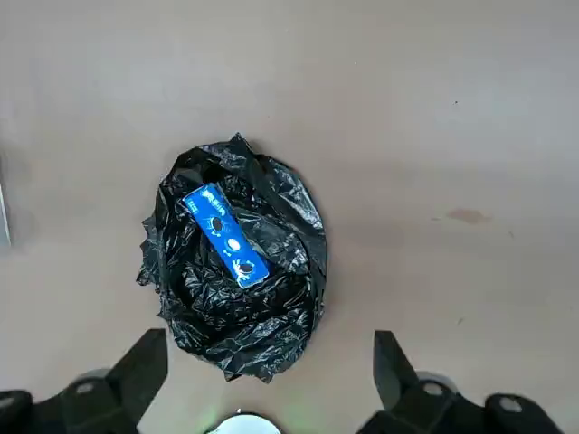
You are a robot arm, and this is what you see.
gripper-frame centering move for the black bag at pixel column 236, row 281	8.8 cm left, then 9.9 cm down
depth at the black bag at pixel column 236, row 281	57.4 cm
